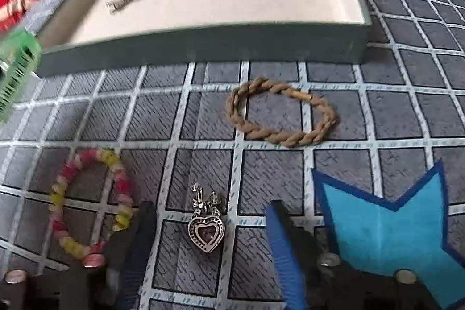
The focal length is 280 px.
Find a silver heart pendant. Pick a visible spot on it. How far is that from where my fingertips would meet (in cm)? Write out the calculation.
Where the fingertips would meet: pixel (212, 214), depth ≈ 12.9 cm
Silver heart pendant: pixel (206, 227), depth ≈ 13.7 cm
Forward = object depth - fingertip depth = 13.7 - 12.9 = 0.8 cm
Right of the fingertips ≈ -0.3 cm
Down from the fingertips ≈ 0.9 cm
Total distance = √(forward² + right² + down²) = √(0.8² + (-0.3)² + 0.9²) = 1.2 cm
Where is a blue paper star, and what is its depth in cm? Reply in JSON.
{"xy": [387, 232], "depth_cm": 11.4}
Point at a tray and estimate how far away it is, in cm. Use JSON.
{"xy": [209, 44], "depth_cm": 17.8}
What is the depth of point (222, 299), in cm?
11.7
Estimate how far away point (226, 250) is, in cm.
12.9
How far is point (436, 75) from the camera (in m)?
0.15
